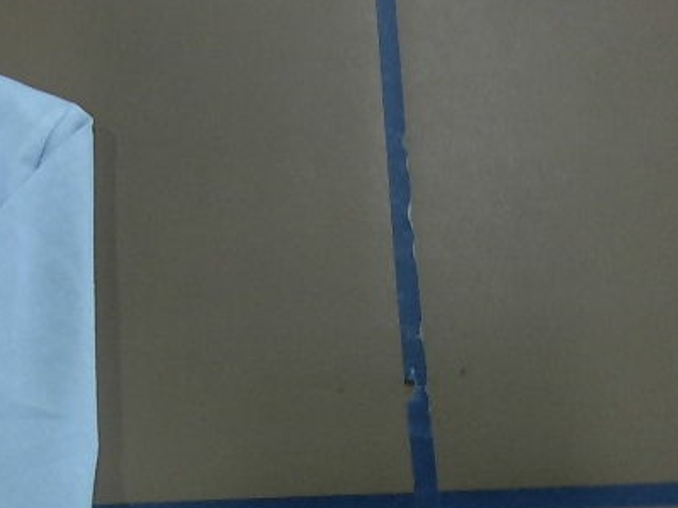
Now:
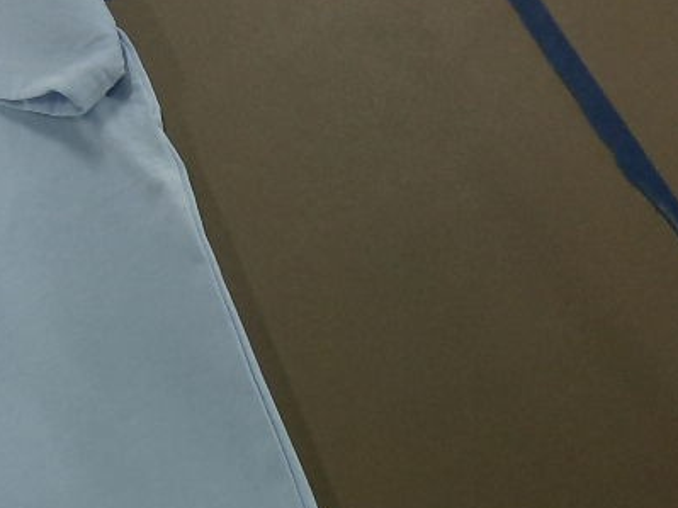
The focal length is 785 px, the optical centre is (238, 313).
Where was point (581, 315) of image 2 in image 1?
out of view
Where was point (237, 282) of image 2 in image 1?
out of view
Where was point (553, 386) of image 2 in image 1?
out of view
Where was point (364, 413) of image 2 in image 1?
out of view
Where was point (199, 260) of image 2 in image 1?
out of view
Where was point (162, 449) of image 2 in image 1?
out of view
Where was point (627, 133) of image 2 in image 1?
out of view
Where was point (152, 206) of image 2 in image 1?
out of view
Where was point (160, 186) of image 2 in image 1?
out of view
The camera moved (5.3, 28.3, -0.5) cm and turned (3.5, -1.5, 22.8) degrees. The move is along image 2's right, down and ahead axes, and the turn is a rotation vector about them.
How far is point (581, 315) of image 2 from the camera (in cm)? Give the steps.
Same point in image 1: out of view, so can't triangulate
Depth ~ 27.1 cm
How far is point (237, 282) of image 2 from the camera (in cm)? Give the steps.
Same point in image 1: out of view, so can't triangulate
Depth ~ 31.1 cm
